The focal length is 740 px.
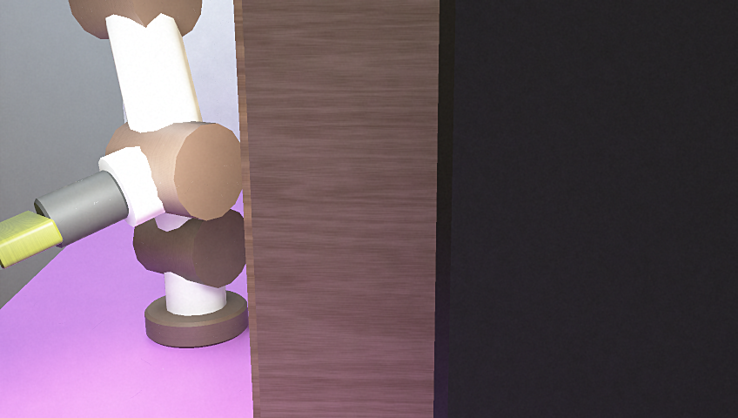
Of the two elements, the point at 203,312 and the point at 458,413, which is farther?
the point at 203,312

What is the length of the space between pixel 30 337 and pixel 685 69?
2.995 ft

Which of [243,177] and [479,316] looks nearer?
[479,316]

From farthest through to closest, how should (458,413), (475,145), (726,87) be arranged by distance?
(458,413) > (475,145) > (726,87)

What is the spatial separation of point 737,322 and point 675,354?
33 millimetres

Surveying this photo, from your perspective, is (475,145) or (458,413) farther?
(458,413)

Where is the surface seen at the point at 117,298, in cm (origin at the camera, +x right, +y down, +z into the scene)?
(-38.4, 13.7, 112.7)

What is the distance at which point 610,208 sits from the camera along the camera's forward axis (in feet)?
1.178

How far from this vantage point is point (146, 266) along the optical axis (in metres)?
0.981

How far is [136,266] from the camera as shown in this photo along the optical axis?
1278 millimetres

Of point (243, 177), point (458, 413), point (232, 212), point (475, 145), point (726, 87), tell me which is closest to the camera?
point (726, 87)

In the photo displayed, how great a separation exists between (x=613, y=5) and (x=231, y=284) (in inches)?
36.81

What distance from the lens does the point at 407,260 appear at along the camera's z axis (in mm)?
534

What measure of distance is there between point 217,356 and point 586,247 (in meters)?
0.650

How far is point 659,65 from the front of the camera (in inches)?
13.22

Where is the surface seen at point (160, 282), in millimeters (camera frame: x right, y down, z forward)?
(-339, 119, 1197)

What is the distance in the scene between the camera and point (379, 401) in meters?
0.561

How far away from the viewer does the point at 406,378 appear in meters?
0.556

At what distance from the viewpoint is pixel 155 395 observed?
823 millimetres

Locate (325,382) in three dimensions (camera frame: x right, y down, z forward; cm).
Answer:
(-3.3, 13.2, 56.0)

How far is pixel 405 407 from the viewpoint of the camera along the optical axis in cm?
56.1

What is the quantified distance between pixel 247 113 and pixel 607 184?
0.260 meters

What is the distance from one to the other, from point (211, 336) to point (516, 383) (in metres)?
0.617
